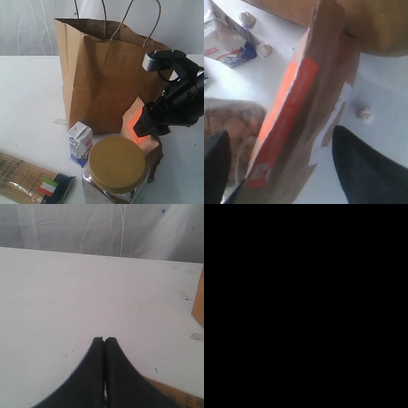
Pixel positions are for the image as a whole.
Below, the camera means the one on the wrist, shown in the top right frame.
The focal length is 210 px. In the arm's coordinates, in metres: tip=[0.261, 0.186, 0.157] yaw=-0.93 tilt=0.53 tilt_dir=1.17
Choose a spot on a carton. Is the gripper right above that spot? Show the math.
Carton: pixel (215, 38)
Where the gripper would land: (275, 149)
Error right in the image ≈ -0.071 m
Error up in the image ≈ 0.087 m
Image right, in the arm's axes = (cos(yaw), sin(yaw)) = (cos(-0.93), sin(-0.93)) = (0.598, -0.802)
Image up, in the arm's axes = (-sin(yaw), cos(yaw)) = (0.802, 0.598)
Move = error right · image right + error up · image up = -0.071 · (0.598, -0.802) + 0.087 · (0.802, 0.598) = (0.027, 0.109) m
Target = tip + move = (0.261, 0.186) + (0.027, 0.109) = (0.288, 0.295) m
Length of the move = √(0.027² + 0.109²) = 0.112 m
Lined up (within 0.02 m)? 0.112 ≥ 0.02, so no
